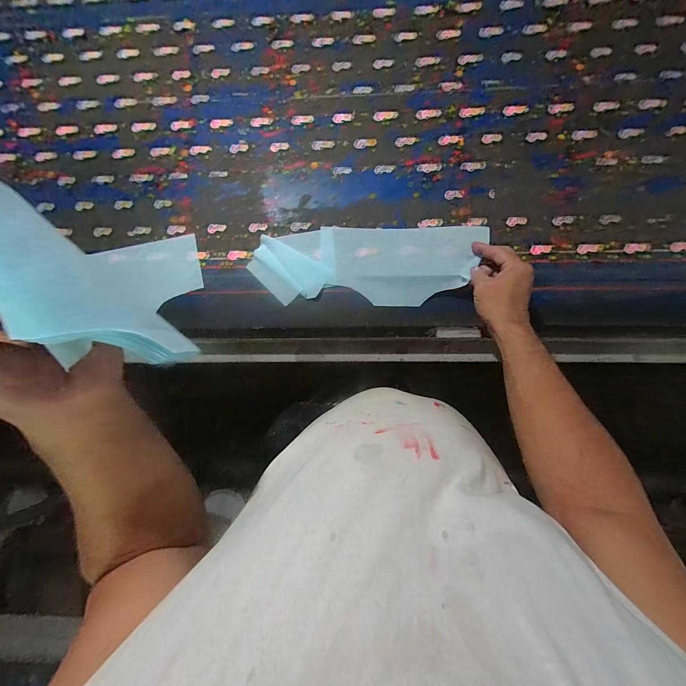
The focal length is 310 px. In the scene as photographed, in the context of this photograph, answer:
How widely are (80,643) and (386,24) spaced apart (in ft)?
3.04

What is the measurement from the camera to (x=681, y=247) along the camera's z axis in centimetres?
52.3

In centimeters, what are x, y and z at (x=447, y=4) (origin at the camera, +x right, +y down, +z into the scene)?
(19.6, -63.5, 57.6)

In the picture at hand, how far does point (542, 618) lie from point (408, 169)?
604 mm

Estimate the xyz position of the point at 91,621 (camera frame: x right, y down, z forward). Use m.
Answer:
(-0.194, 0.215, 0.237)

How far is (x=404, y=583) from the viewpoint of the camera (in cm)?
20.3

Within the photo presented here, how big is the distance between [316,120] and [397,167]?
17.8cm

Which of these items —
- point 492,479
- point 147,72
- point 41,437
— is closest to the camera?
point 41,437

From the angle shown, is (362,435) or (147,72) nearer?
(362,435)

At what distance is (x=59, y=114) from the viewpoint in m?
0.61

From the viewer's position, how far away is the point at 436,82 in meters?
0.57

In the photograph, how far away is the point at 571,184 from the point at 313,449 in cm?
61.7

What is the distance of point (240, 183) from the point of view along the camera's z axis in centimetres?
57.2

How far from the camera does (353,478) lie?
27.9 cm

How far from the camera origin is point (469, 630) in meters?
0.18

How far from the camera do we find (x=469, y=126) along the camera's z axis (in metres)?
0.55

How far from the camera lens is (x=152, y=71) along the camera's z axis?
60.2 centimetres

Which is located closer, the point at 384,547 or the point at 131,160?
the point at 384,547

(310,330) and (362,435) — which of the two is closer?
(362,435)

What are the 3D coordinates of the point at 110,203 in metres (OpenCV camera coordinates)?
(-0.441, -0.265, 0.583)

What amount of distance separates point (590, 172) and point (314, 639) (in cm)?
74.0

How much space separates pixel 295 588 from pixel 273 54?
0.82 metres

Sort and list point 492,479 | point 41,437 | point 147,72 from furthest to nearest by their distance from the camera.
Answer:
point 147,72 → point 492,479 → point 41,437
